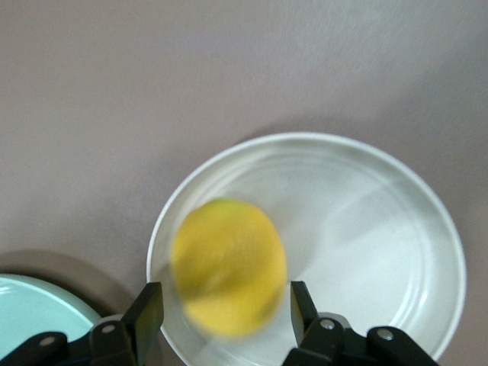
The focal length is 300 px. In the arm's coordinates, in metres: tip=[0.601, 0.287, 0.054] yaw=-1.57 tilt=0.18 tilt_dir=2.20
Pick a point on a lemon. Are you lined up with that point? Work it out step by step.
Lemon: pixel (227, 252)
Going straight down, the gripper lands at: (233, 271)
Offset right in the picture ≈ -0.004 m
Offset up in the picture ≈ 0.012 m
Picture right, in the arm's axes = (cos(yaw), sin(yaw)) = (cos(-1.57), sin(-1.57)) = (0.001, -1.000)
Picture up, in the arm's axes = (-sin(yaw), cos(yaw)) = (1.000, 0.001)
Move = offset right * picture right + offset up * picture up = -0.004 * (0.001, -1.000) + 0.012 * (1.000, 0.001) = (0.012, 0.004) m
Target = tip + move = (0.601, 0.287) + (0.012, 0.004) = (0.613, 0.291) m
Length of the move = sqrt(0.012^2 + 0.004^2) = 0.013 m
Lined up (within 0.02 m)? 0.013 < 0.02, so yes
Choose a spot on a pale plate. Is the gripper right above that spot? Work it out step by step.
Pale plate: pixel (370, 238)
Going straight down, the gripper lands at: (233, 271)
Offset right in the picture ≈ 0.087 m
Offset up in the picture ≈ 0.016 m
Picture right, in the arm's axes = (cos(yaw), sin(yaw)) = (cos(-1.57), sin(-1.57)) = (0.001, -1.000)
Picture up, in the arm's axes = (-sin(yaw), cos(yaw)) = (1.000, 0.001)
Move = offset right * picture right + offset up * picture up = 0.087 * (0.001, -1.000) + 0.016 * (1.000, 0.001) = (0.016, -0.087) m
Target = tip + move = (0.601, 0.287) + (0.016, -0.087) = (0.617, 0.200) m
Length of the move = sqrt(0.016^2 + (-0.087)^2) = 0.088 m
Lined up (within 0.02 m)? 0.088 >= 0.02, so no
